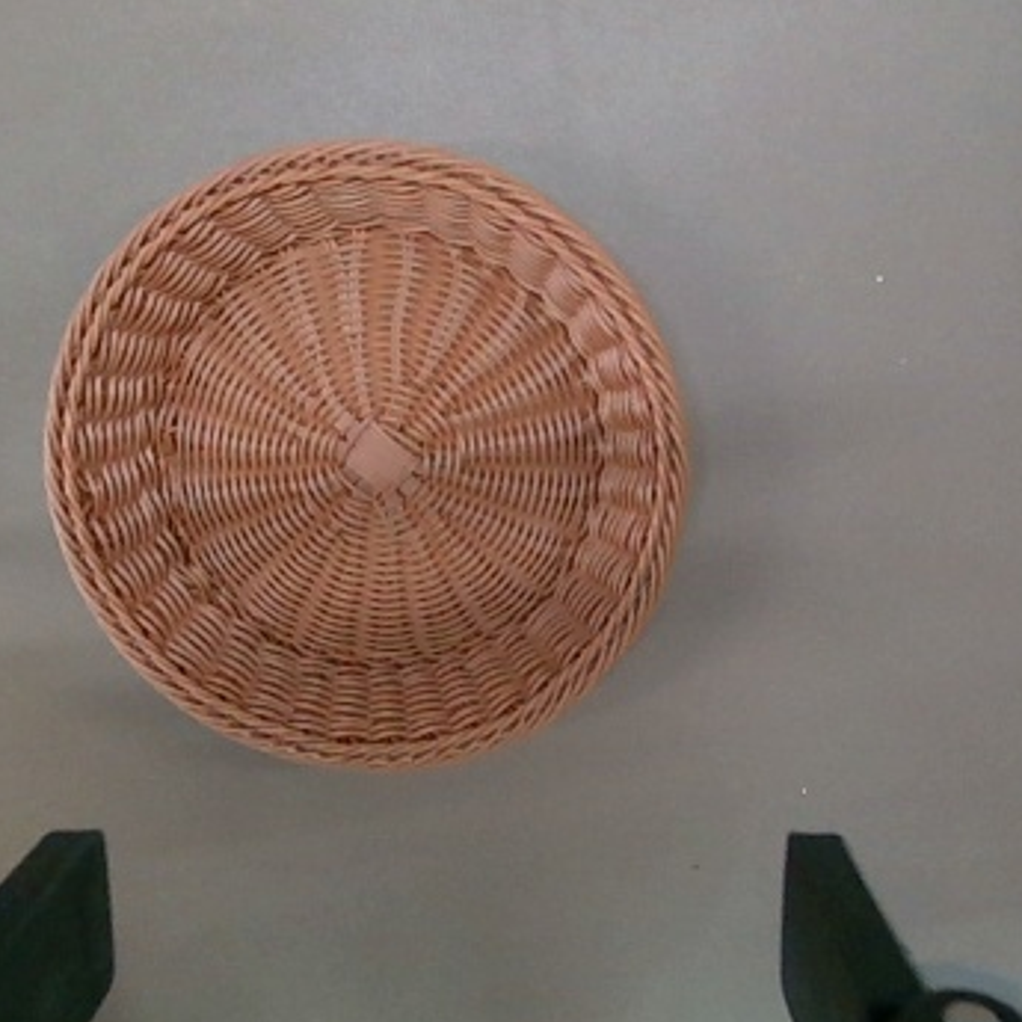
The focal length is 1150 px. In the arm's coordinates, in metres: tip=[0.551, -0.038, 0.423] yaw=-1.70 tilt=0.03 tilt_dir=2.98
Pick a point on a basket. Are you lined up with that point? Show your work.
Basket: pixel (368, 454)
Spot straight below the gripper: (512, 430)
Offset right in the picture ≈ -0.071 m
Offset up in the picture ≈ -0.011 m
Picture right, in the arm's axes = (cos(yaw), sin(yaw)) = (cos(-1.70), sin(-1.70)) = (-0.129, -0.992)
Picture up, in the arm's axes = (-sin(yaw), cos(yaw)) = (0.992, -0.129)
Move = offset right × picture right + offset up × picture up = -0.071 × (-0.129, -0.992) + (-0.011) × (0.992, -0.129) = (-0.002, 0.072) m
New position = tip + move = (0.551, -0.038) + (-0.002, 0.072) = (0.549, 0.034) m
Distance to move = √((-0.002)² + 0.072²) = 0.072 m
Lined up (within 0.02 m)? 0.072 ≥ 0.02, so no
